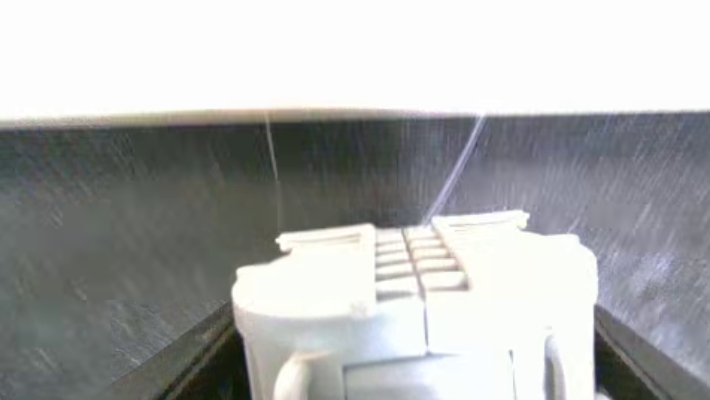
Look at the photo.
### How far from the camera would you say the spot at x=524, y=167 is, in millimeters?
about 206 millimeters

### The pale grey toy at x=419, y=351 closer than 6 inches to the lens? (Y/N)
Y

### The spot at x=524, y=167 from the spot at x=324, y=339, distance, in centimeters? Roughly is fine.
about 16 centimeters

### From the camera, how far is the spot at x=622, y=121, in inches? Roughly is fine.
about 8 inches

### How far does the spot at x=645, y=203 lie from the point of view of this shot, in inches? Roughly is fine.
about 8 inches

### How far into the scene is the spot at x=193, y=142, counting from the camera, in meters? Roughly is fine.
about 0.21 meters

